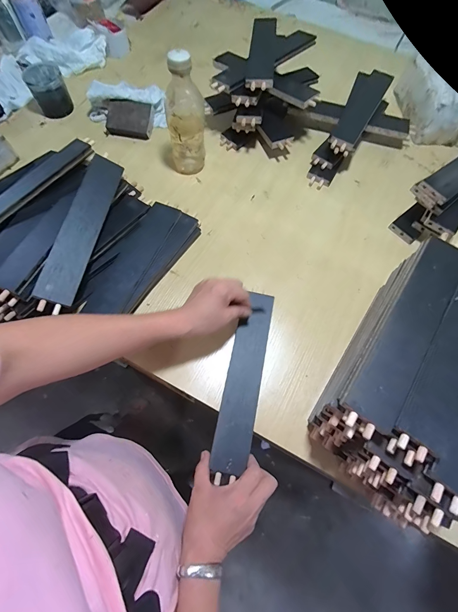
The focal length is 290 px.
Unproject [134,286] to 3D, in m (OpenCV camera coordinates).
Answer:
(-0.160, -0.033, 0.496)

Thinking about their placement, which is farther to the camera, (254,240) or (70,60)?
(70,60)

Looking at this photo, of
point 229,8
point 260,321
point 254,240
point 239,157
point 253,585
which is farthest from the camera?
point 253,585

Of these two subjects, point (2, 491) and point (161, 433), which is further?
point (161, 433)

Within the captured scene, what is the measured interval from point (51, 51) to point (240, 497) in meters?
1.10

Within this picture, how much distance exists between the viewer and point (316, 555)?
1.08 meters

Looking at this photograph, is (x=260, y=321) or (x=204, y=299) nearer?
(x=204, y=299)

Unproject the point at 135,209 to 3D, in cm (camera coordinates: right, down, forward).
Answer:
(-17.8, -18.3, 55.6)

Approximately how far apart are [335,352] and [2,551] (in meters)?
0.46

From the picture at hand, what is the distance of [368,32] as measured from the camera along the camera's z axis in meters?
0.96

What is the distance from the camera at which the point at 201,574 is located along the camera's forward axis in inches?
12.95

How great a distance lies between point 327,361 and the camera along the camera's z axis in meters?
0.49

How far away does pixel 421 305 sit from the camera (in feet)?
1.22

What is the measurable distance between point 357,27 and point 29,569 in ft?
4.77

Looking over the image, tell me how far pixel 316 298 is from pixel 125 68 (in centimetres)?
83.5

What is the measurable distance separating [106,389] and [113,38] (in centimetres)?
120.3

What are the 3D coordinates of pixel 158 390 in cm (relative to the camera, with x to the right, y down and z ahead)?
(-31.4, 37.3, 129.0)

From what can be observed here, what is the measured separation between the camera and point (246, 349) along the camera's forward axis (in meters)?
0.48

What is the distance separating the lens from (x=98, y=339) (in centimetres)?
35.5

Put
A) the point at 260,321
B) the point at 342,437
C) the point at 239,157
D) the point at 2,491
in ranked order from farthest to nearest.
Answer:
the point at 239,157 → the point at 260,321 → the point at 342,437 → the point at 2,491

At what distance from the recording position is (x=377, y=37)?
37.29 inches

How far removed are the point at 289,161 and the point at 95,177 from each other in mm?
435

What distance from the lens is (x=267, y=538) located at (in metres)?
1.04
